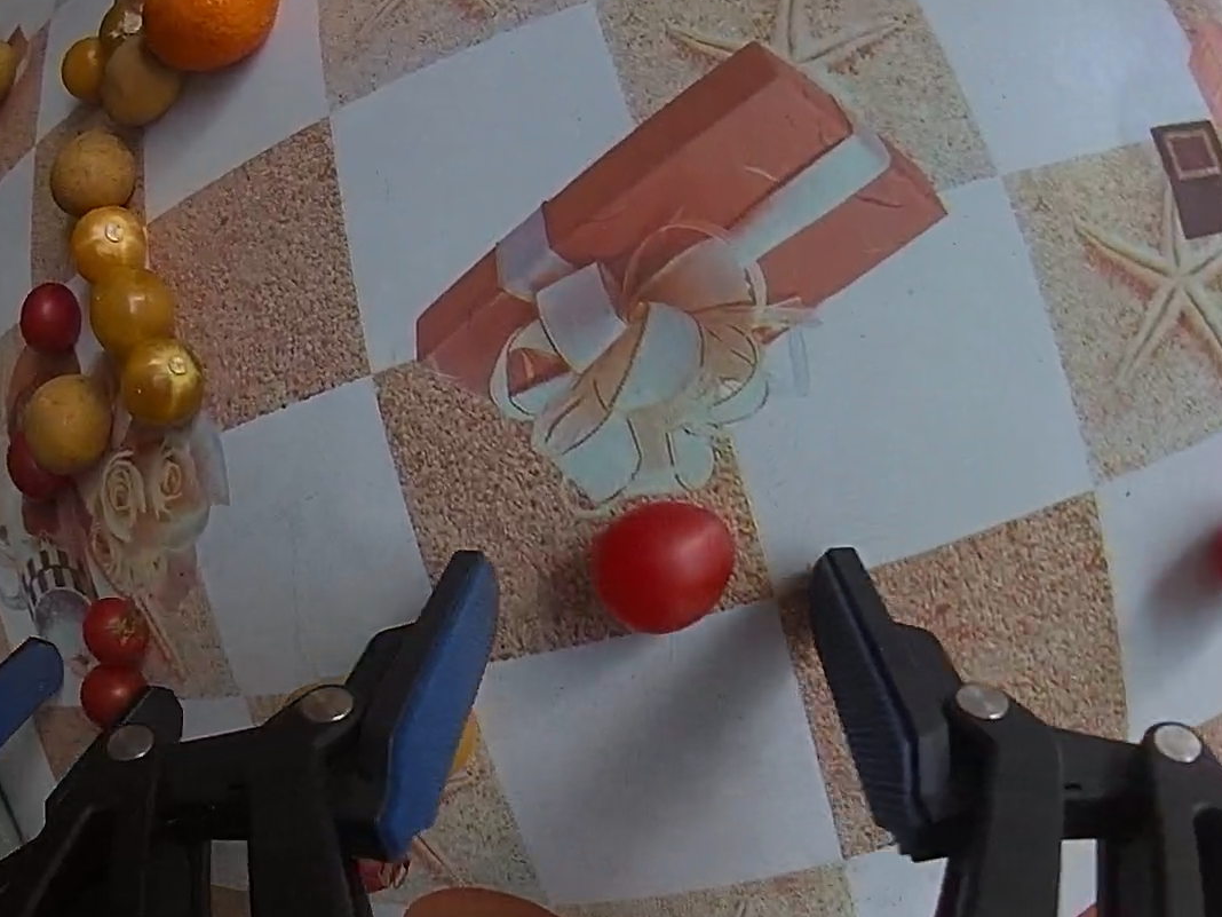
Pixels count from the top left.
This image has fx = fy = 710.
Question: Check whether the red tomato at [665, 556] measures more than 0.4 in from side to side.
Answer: Yes

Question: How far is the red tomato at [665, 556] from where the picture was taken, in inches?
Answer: I'd say 4.5 in.

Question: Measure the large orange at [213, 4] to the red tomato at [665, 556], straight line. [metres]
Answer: Approximately 0.160 m.

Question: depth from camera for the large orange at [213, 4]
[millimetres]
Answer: Its depth is about 125 mm.

